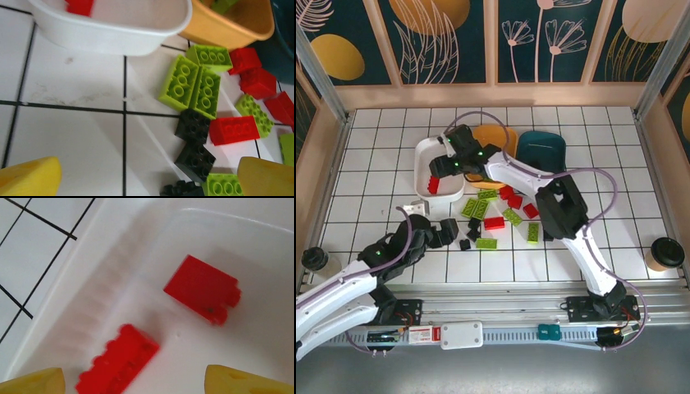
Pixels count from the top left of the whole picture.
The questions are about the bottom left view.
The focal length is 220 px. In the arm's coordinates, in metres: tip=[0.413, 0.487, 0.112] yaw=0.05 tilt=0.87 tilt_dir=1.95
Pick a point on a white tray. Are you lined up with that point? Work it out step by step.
White tray: pixel (134, 227)
Where the gripper would land, going straight down: (174, 376)
Error right in the image ≈ -0.018 m
Error up in the image ≈ 0.121 m
Image right, in the arm's axes = (cos(yaw), sin(yaw)) = (cos(0.05), sin(0.05)) = (0.999, 0.050)
Image up, in the arm's axes = (-sin(yaw), cos(yaw)) = (-0.050, 0.999)
Move = error right * image right + error up * image up = -0.018 * (0.999, 0.050) + 0.121 * (-0.050, 0.999) = (-0.024, 0.120) m
New position = tip + move = (0.413, 0.487) + (-0.024, 0.120) = (0.389, 0.607) m
Length of the move = sqrt((-0.024)^2 + 0.120^2) = 0.122 m
Lined up (within 0.02 m)? 0.122 >= 0.02, so no
